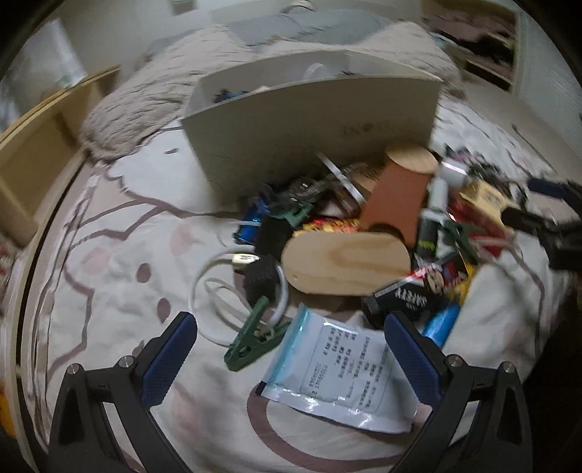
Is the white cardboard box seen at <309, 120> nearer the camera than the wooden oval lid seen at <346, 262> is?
Nope
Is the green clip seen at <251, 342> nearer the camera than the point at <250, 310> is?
Yep
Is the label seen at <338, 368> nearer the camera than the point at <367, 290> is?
Yep
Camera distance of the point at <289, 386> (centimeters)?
12.0
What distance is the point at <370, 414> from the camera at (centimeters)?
10.1
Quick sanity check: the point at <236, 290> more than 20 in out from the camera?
Nope
